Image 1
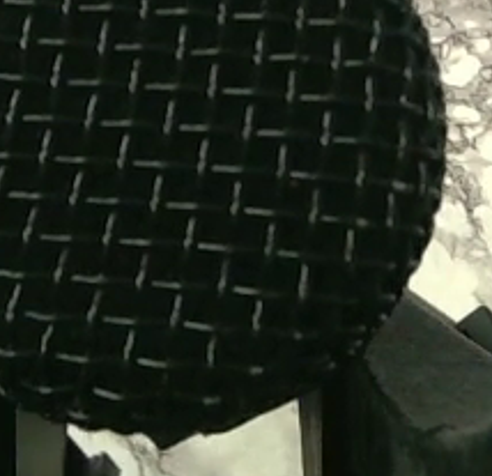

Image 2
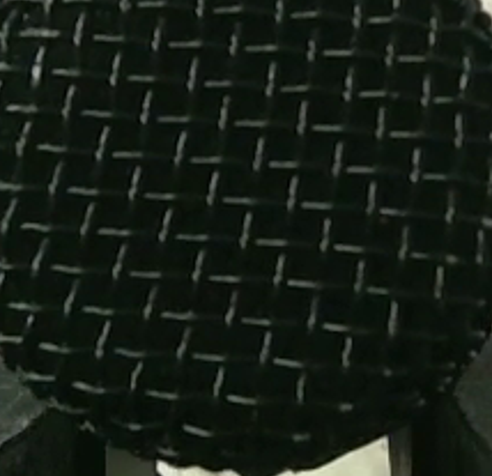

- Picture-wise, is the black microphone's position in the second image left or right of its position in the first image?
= right
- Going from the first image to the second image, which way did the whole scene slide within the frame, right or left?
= right
